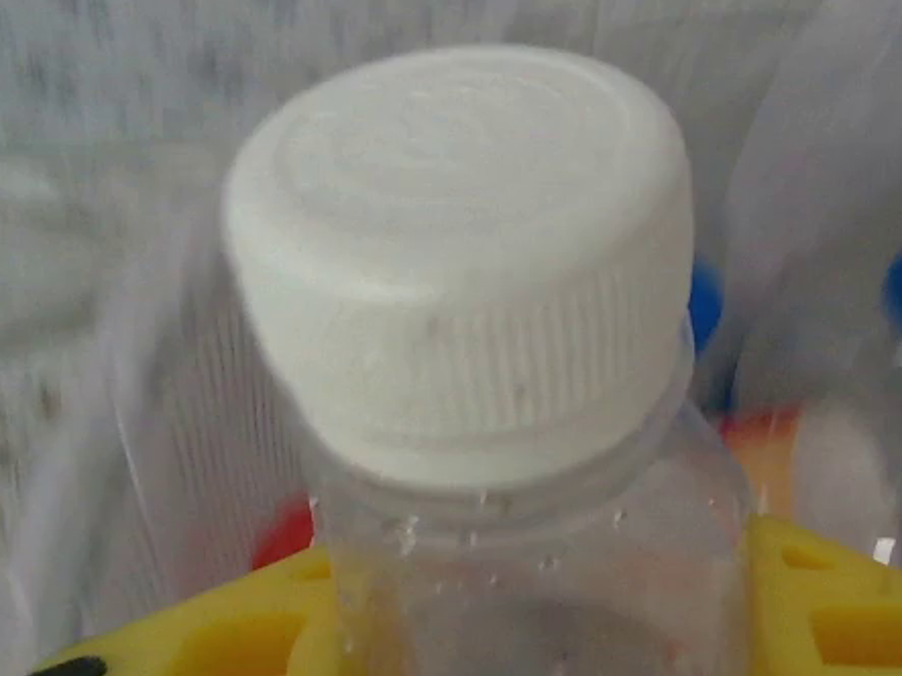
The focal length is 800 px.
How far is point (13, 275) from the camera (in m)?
0.49
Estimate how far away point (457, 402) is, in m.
0.07
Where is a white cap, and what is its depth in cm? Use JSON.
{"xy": [457, 222], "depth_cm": 6.5}
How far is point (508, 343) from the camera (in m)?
0.07
